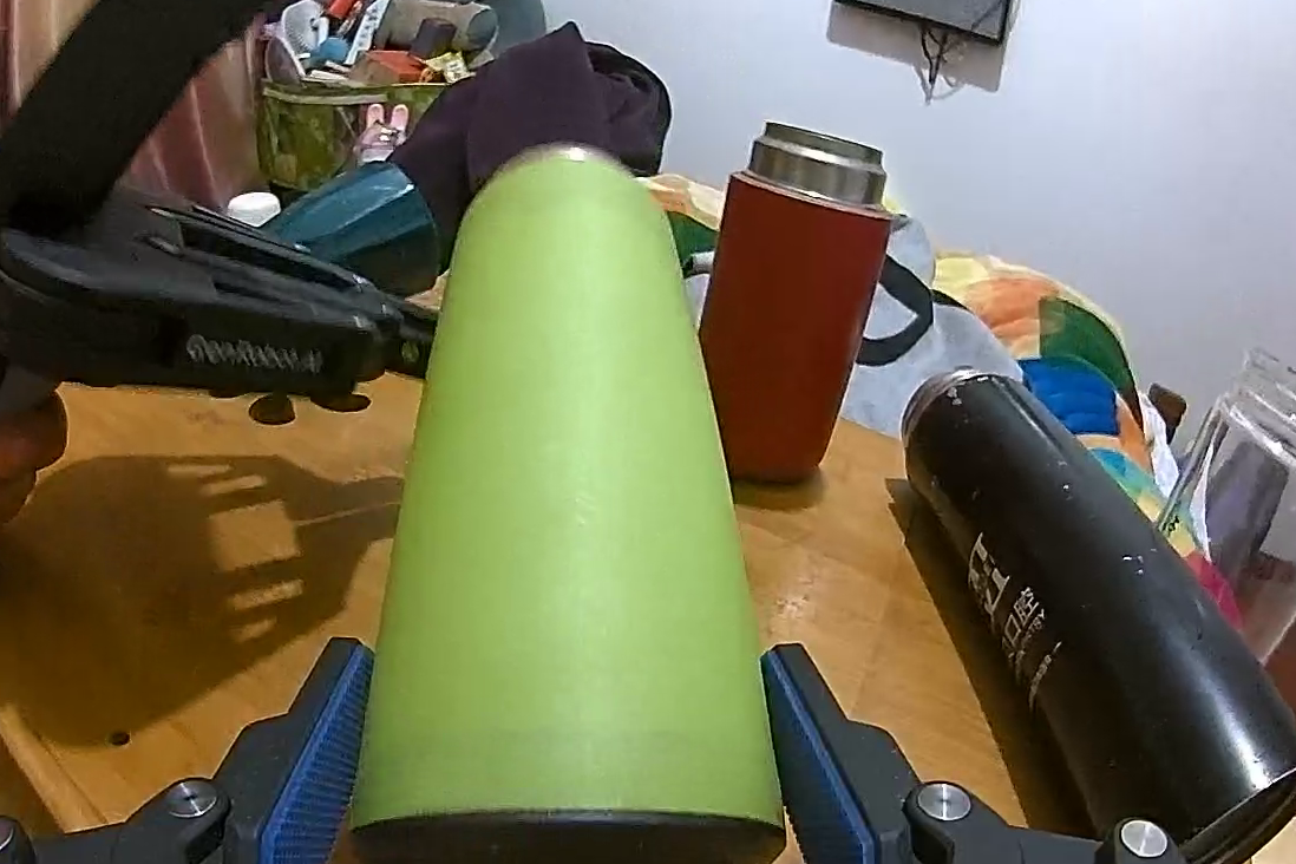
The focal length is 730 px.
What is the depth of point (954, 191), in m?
1.433
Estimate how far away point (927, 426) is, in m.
0.248
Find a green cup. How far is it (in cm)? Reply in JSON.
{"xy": [564, 727], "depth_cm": 8.4}
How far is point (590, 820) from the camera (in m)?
0.077
